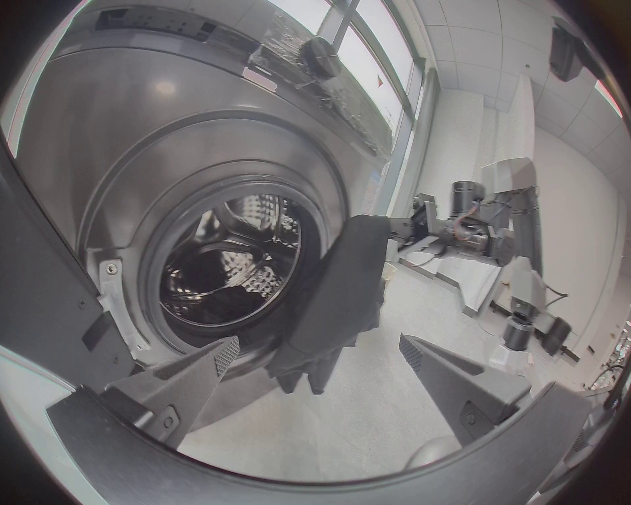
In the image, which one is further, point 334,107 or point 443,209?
point 443,209

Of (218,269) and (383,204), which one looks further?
(383,204)

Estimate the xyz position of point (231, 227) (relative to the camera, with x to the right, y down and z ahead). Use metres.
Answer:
(-0.246, -0.074, 0.469)

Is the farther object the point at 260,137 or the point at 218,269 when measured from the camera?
the point at 218,269

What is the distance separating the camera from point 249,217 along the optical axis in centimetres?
51.4

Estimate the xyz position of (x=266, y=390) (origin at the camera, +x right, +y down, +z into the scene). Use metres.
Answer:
(-0.154, 0.435, 0.437)

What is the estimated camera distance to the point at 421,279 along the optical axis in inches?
79.75

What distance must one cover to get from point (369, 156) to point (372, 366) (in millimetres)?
815

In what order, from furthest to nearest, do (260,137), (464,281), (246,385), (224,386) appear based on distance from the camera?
1. (464,281)
2. (246,385)
3. (224,386)
4. (260,137)

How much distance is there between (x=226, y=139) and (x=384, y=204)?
1.96m

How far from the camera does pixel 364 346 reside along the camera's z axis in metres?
0.79

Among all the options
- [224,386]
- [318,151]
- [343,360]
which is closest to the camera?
[318,151]

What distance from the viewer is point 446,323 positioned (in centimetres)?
112.6

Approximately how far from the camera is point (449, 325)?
109.9cm

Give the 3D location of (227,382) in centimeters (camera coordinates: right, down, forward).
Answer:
(-18.5, 27.5, 28.3)

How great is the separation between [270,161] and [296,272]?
268mm

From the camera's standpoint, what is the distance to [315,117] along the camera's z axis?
0.624ft

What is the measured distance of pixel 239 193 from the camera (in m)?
0.18

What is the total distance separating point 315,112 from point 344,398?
0.79 meters

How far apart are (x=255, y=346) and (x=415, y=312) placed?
4.345ft

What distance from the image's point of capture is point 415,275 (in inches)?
83.66

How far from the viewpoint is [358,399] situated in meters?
0.50

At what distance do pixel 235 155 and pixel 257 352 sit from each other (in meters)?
0.36
